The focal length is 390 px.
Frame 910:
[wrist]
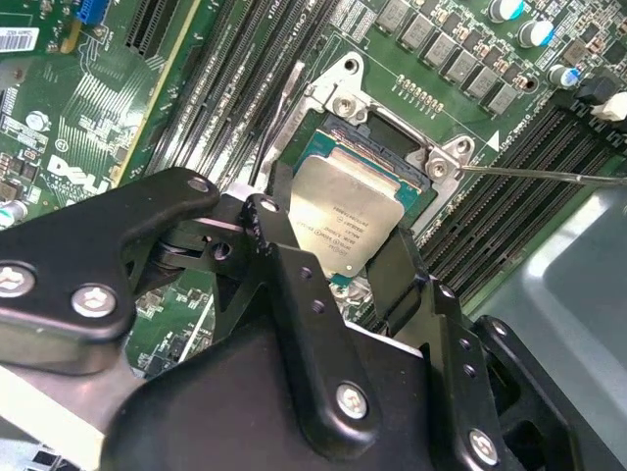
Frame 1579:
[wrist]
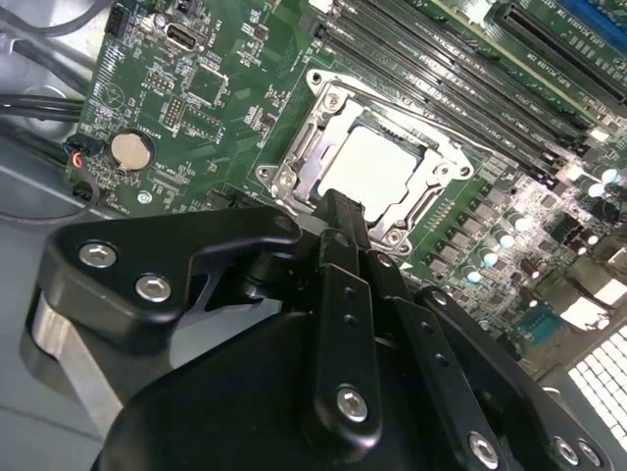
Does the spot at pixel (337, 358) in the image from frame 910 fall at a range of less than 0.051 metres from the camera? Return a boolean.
false
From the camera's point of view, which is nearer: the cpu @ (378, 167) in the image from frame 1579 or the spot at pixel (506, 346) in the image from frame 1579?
the cpu @ (378, 167) in the image from frame 1579
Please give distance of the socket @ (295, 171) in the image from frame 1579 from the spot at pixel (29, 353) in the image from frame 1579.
0.152 metres
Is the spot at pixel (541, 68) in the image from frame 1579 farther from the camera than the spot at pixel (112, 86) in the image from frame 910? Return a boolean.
true
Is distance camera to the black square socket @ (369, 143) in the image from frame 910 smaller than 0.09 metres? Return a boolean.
false
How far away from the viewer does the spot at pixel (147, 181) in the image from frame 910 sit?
0.095 metres
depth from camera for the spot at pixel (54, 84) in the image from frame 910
0.148 metres
